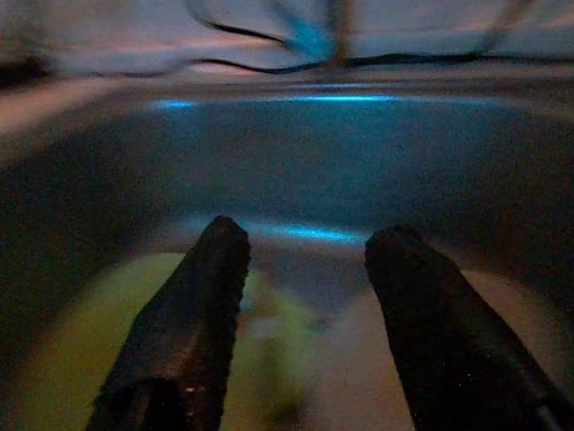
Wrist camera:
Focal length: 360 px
Question: Figure out whether the surface at (476, 51) or the surface at (396, 313) is nearer the camera.
Answer: surface at (396, 313)

Question: Please estimate how far the surface at (317, 247) lies from the surface at (92, 42). Use centimeters.
Answer: 41.6

Question: How far back from the lens is the surface at (92, 42), in centimeters?
Answer: 49.4

Question: Give an estimate of the distance between the surface at (218, 291) and the surface at (476, 51). Use centimeters.
Answer: 41.0

Question: From the camera's point of view, which is nearer: the surface at (152, 252) or the surface at (218, 291)?
Answer: surface at (218, 291)

